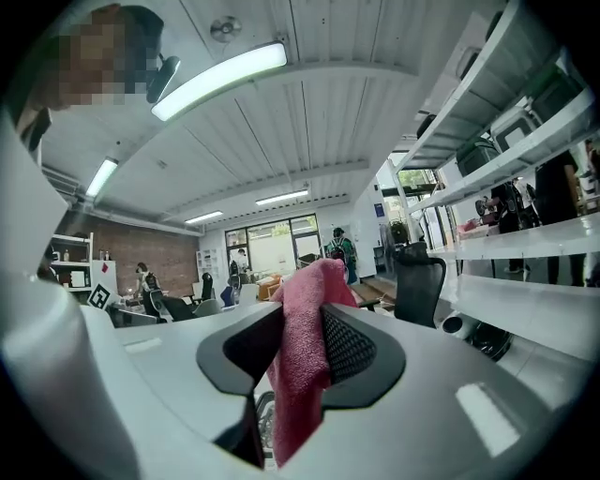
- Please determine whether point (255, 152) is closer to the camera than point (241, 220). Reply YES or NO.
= YES
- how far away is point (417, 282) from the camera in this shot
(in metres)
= 0.85
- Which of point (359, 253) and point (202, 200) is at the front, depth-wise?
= point (202, 200)
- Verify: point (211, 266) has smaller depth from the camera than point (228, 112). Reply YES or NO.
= NO
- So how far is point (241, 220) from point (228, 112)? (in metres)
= 3.73
